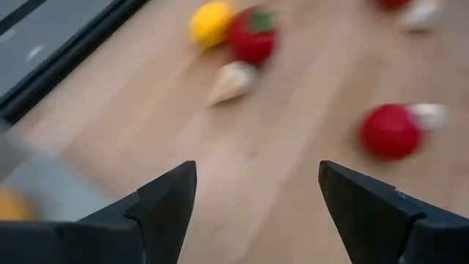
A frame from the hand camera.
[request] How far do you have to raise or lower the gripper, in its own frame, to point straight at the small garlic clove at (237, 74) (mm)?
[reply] up by 25
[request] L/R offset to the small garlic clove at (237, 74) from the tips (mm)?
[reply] left by 10
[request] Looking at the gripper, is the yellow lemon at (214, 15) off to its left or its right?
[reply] left
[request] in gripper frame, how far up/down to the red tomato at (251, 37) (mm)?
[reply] up by 68
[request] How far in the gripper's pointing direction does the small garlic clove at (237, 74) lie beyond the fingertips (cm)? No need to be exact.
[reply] 20
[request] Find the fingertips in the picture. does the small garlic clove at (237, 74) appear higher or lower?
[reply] Higher
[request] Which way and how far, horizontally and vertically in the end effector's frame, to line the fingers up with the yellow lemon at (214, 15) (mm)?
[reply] left by 39 and up by 95
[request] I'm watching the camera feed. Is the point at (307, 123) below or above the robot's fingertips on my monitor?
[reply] Above
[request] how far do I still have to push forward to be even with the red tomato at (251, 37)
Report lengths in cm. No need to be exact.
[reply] 21
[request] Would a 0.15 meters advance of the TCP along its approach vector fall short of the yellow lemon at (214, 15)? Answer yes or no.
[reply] Yes
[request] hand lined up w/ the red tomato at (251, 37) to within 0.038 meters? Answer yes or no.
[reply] No
